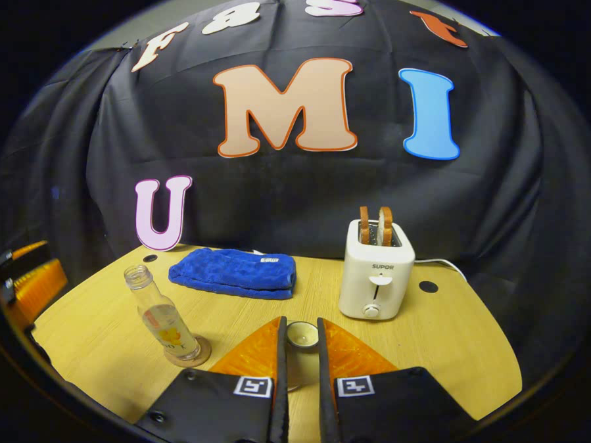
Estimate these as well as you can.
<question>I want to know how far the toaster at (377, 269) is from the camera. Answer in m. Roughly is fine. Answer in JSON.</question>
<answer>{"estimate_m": 0.30}</answer>
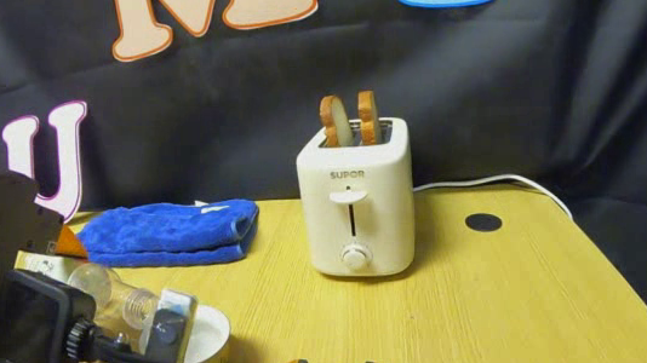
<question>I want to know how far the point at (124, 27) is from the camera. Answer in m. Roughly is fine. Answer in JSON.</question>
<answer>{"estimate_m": 0.59}</answer>
